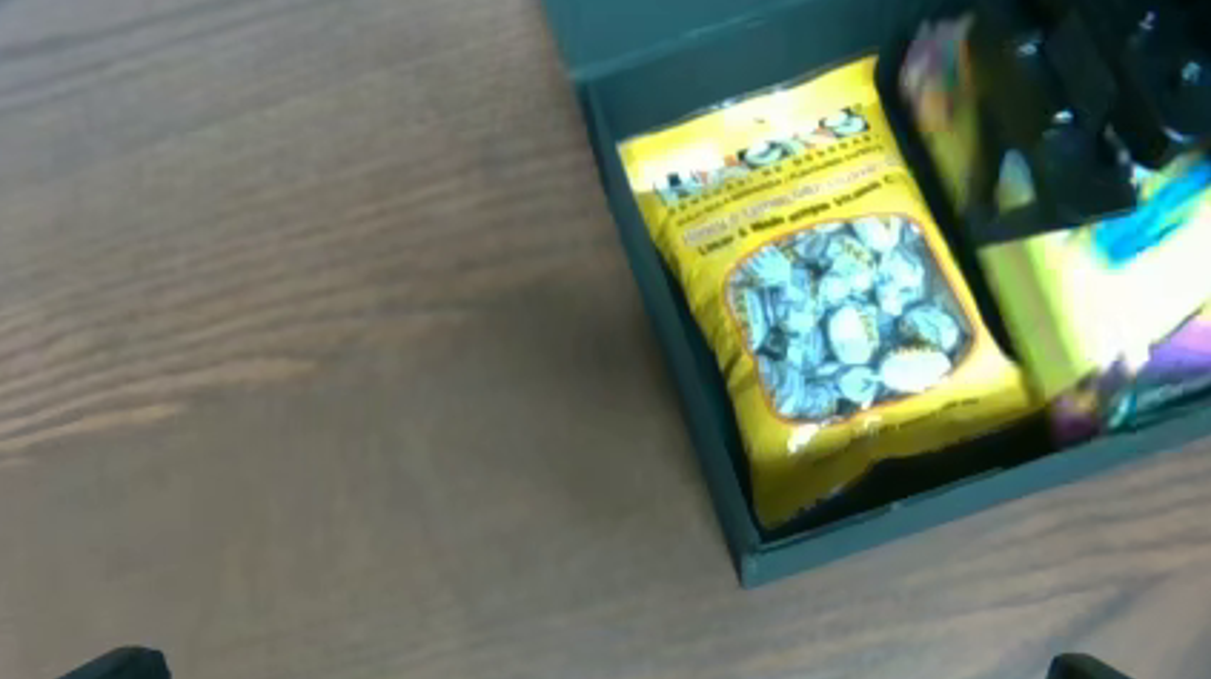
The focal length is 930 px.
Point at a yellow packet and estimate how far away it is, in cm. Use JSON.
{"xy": [868, 373], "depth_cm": 33.5}
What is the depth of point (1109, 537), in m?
0.335
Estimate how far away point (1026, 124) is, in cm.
23.8
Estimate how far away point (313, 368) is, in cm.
40.6
